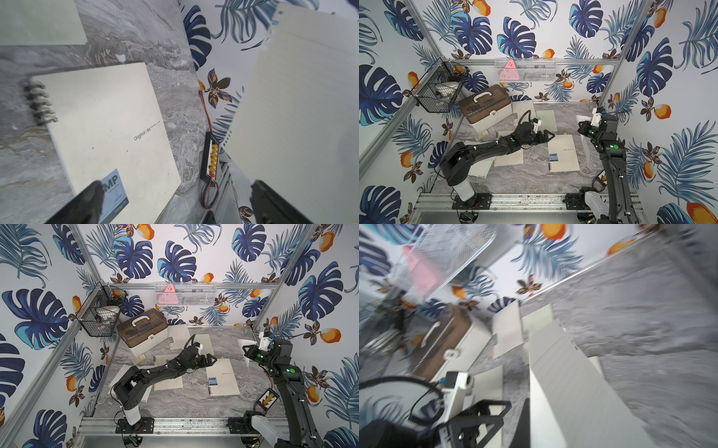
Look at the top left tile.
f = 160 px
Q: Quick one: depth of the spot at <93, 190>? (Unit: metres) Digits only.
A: 0.089
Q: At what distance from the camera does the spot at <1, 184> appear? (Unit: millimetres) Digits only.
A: 149
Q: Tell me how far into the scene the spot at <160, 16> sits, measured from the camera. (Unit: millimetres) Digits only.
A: 390
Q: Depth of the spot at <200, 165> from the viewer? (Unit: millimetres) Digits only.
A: 449
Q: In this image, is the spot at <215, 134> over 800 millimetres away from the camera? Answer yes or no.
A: No
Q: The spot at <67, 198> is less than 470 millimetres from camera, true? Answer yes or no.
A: Yes
